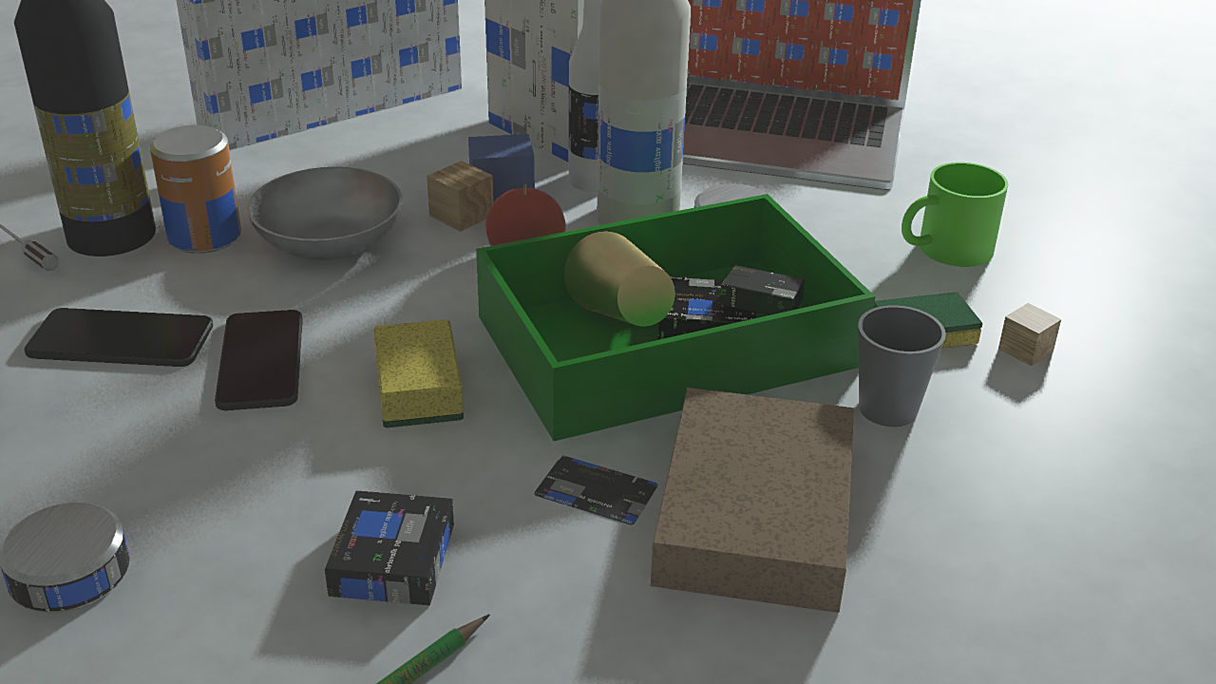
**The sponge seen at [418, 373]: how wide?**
Roughly 0.2 ft

